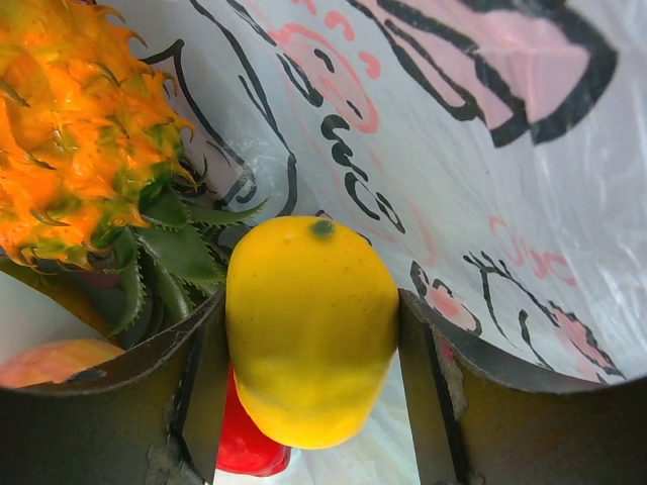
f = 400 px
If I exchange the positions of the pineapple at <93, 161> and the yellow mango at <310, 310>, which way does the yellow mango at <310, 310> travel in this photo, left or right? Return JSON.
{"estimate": "left"}

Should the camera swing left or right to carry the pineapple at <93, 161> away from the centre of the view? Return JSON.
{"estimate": "right"}

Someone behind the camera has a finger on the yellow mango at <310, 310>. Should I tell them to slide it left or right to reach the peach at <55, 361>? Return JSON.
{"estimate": "left"}

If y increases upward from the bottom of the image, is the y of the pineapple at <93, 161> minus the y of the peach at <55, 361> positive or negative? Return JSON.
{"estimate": "positive"}

